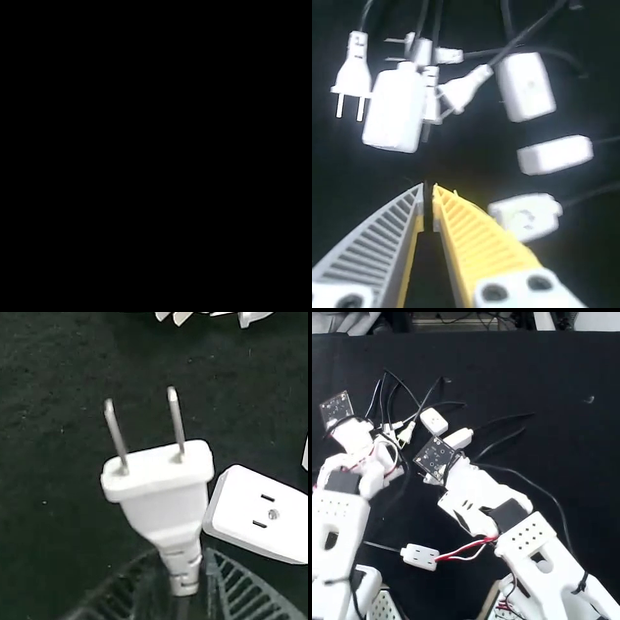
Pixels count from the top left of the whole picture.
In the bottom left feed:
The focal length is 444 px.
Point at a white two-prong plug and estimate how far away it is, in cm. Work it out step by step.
Pixel: (154, 487)
Opposite edges: (102, 487), (207, 494)
Apparent size = sqrt((207 - 102)^2 + (494 - 487)^2) = 105 px
True size ≈ 2.4 cm
Depth = focal length * true size / apparent size = 444 * 2.4 / 105 = 10.1 cm
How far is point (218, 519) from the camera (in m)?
0.180
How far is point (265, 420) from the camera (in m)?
0.212
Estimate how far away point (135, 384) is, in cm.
20.2
